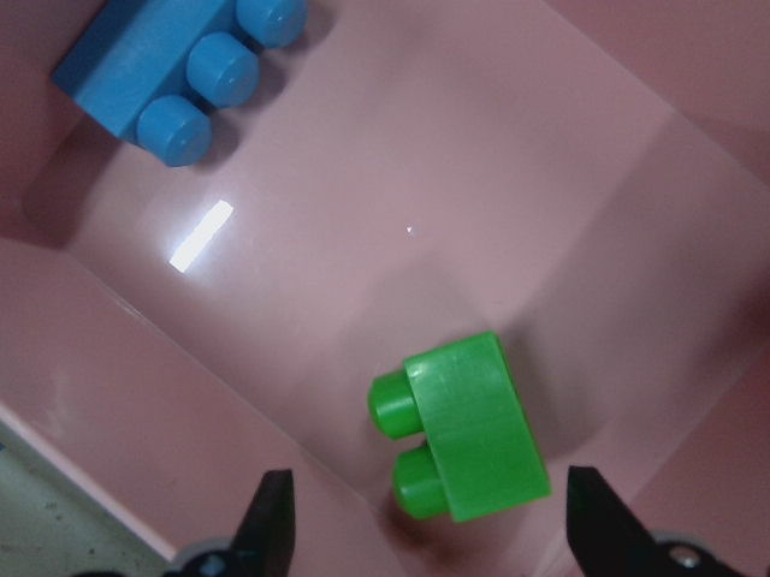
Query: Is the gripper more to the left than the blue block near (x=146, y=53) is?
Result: No.
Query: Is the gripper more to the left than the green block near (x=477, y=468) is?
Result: Yes.
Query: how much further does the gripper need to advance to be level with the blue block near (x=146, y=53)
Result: 0.08m along the approach axis.
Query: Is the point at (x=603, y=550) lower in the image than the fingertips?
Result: Yes.
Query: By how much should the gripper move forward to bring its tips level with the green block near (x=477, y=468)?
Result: The green block near (x=477, y=468): 0.05m.
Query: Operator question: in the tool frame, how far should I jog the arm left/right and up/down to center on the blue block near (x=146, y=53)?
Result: It's 0.11m to the left and 0.14m up.
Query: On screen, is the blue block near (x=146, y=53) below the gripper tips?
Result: No.
